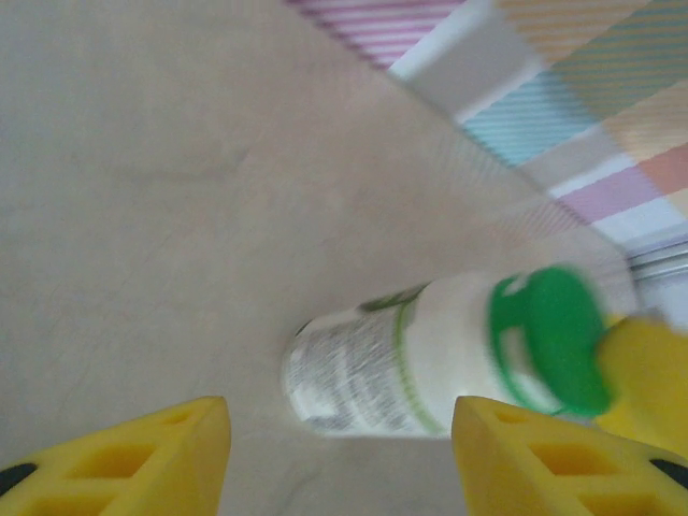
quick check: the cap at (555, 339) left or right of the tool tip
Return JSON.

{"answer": "right"}

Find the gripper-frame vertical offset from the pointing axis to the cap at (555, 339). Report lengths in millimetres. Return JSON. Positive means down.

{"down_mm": -11}

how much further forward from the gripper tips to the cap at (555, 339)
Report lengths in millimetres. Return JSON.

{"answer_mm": 14}

